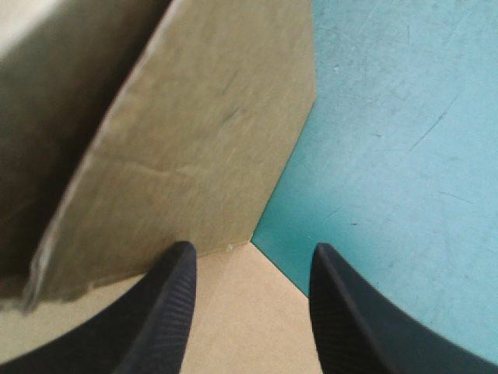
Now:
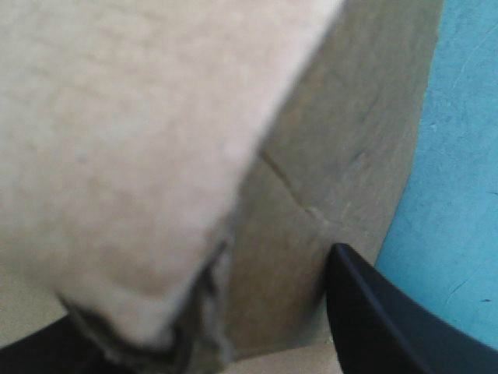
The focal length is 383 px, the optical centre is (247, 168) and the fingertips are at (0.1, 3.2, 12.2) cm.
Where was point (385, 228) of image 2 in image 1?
[286, 153]
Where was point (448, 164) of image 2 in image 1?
[343, 106]
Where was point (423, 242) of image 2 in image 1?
[312, 172]
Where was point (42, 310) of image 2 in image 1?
out of view
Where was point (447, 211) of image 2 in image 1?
[335, 147]
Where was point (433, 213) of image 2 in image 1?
[323, 148]
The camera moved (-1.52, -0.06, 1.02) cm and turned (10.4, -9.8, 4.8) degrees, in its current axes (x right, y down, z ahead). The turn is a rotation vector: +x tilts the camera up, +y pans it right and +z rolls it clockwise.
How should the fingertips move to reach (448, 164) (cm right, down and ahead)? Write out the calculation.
In image 1: (343, 106)
Lens distortion: small
Corrected for the turn = (343, 106) rotated by (-10.4, 9.8, -4.8) degrees = (412, 164)
Shift in x = 412 - 448 = -36 px
Pixels from centre = 412 - 247 = 165 px
Depth = (focal length * move right - pixels from centre * move ahead) / shift = (383 * (-1.52) - 165 * 1.02) / (-36) = (-582.16 - 168.3) / (-36) = -750.46 / (-36) = 20.8 cm
Right of the camera = (x - centre x) * depth / focal length = (448 - 247) * 20.8 / 383 = 10.9 cm
Down from the camera = (y - centre y) * depth / focal length = (164 - 168) * 20.8 / 383 = -0.2 cm
From the fingertips = (right, down, depth) - fingertips = (10.9, -0.2, 20.8) - (0.1, 3.2, 12.2) = (10.8, -3.4, 8.6) cm
Between the fingers? no
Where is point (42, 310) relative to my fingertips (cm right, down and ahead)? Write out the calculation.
In image 1: out of view, so can't triangulate
Depth ≈ 28.6 cm
Right of the camera ≈ -15.1 cm
Down from the camera ≈ 10.4 cm
From the fingertips = (right, down, depth) - fingertips = (-15.1, 10.4, 28.6) - (0.1, 3.2, 12.2) = (-15.2, 7.2, 16.4) cm
Between the fingers? no
